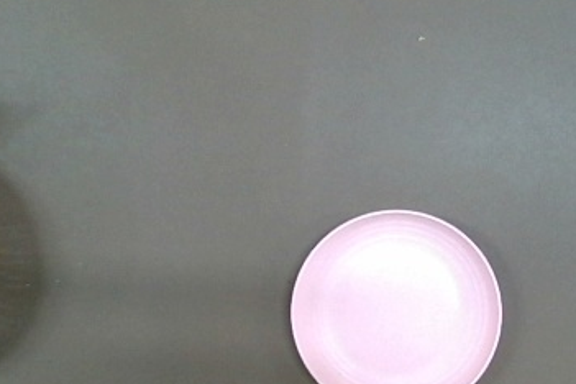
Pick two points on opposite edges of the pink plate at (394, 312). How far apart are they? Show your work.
True size ≈ 19.9 cm
Edge pixels: (289, 314), (502, 314)
Size in the image = 502 - 289 = 213 px
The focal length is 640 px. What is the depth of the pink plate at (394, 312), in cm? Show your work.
Distance from the camera = focal length * true size / size in the image = 640 * 19.9 / 213 = 59.8 cm
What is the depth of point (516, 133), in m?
0.590
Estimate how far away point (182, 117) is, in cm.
60.2
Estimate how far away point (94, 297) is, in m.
0.627
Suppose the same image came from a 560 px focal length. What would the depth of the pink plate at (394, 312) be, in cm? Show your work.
Distance from the camera = focal length * true size / size in the image = 560 * 19.9 / 213 = 52.3 cm
